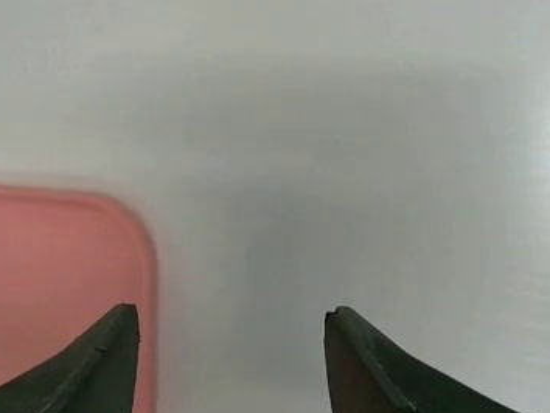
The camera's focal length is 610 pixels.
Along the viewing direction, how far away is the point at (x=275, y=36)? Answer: About 25.0 centimeters.
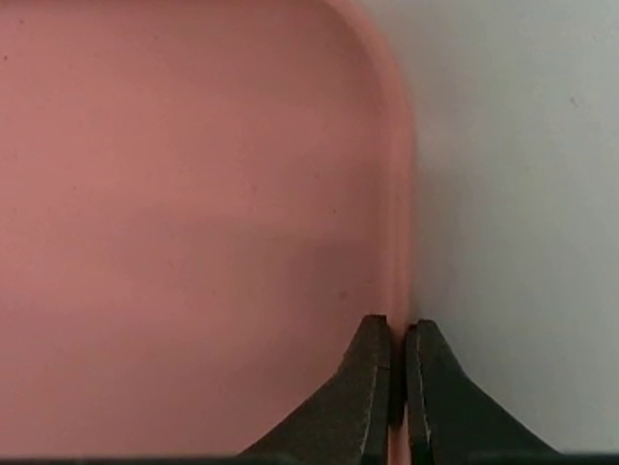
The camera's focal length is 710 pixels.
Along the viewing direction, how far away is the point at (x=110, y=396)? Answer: About 18.3 centimeters.
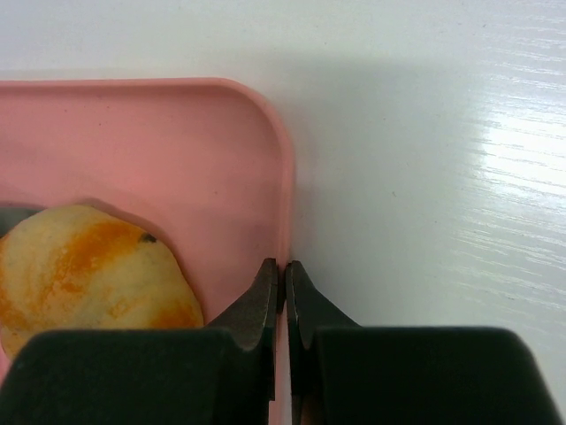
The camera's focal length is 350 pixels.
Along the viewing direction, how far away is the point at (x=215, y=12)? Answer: About 14.6 centimeters.
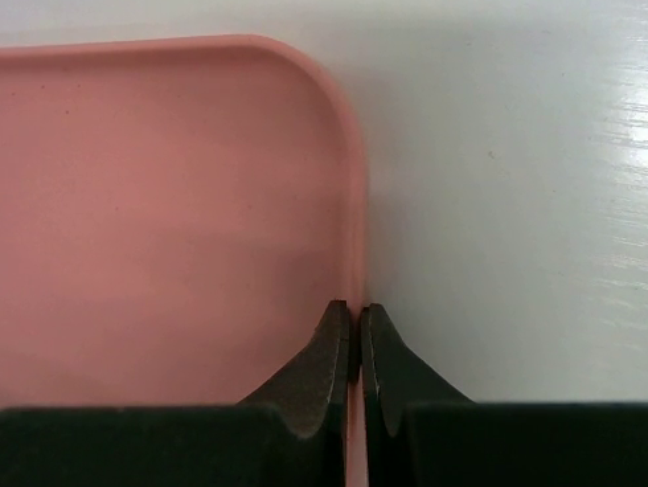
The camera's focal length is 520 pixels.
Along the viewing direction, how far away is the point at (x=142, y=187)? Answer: About 17.0 centimeters.
